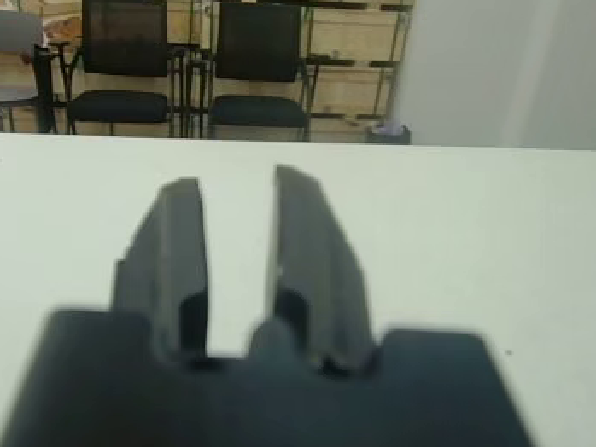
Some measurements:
From where the camera is, is pixel <132, 335> the more distant one compared to pixel <118, 89>? (Y/N)
Answer:
N
Straight-line distance, pixel <132, 335> to pixel <52, 96>? Use centimeters. Digits only.
Answer:
250
What depth does the camera see pixel <549, 244> at? Use centimeters. Digits only.
Answer:
43
depth from camera for pixel <186, 108>
Use centimeters. Digits only.
Answer:
256
What's the z-distance of pixel <52, 96> from the camera? Use centimeters. Digits only.
Answer:
222
If you measured from the camera, would pixel <398, 171> or pixel <467, 116> be closer?
Answer:
pixel <398, 171>
